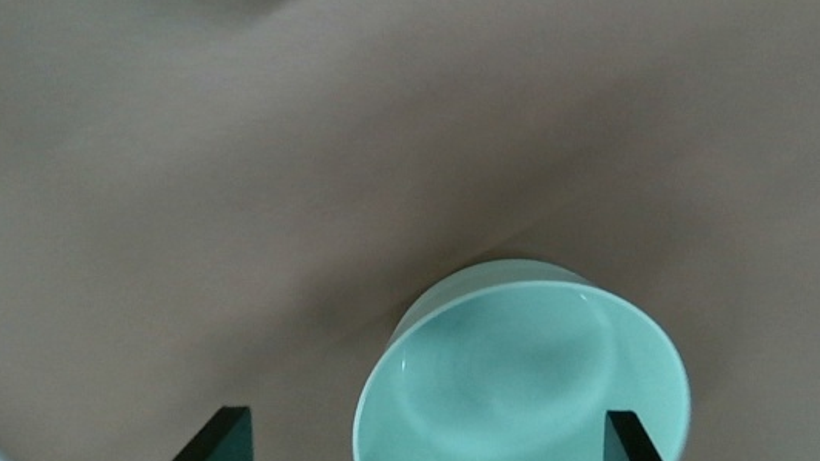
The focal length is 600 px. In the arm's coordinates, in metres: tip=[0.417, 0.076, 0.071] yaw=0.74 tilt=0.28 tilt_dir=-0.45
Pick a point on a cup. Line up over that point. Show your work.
Cup: at (489, 392)
Spot straight below the gripper: (423, 315)
Error right in the image: about 0.026 m
Error up in the image: about -0.050 m
Image right, in the arm's axes = (cos(yaw), sin(yaw)) = (cos(0.74), sin(0.74)) = (0.738, 0.674)
Image up, in the arm's axes = (-sin(yaw), cos(yaw)) = (-0.674, 0.738)
Move = error right * image right + error up * image up = 0.026 * (0.738, 0.674) + (-0.050) * (-0.674, 0.738) = (0.053, -0.019) m
Target = tip + move = (0.417, 0.076) + (0.053, -0.019) = (0.470, 0.057) m
Length of the move = sqrt(0.053^2 + (-0.019)^2) = 0.056 m
Lined up already (within 0.02 m)? 0.056 >= 0.02, so no
